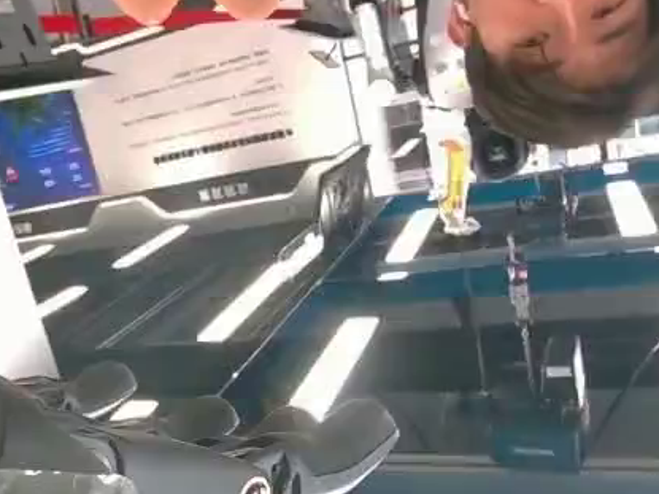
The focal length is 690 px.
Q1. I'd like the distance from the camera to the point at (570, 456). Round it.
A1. 192 cm

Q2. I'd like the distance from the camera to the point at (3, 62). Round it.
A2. 118 cm

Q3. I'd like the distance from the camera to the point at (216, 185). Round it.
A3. 431 cm

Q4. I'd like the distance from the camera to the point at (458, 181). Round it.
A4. 178 cm

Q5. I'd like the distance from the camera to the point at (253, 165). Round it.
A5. 435 cm

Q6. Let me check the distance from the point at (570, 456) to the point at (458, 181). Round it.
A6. 79 cm

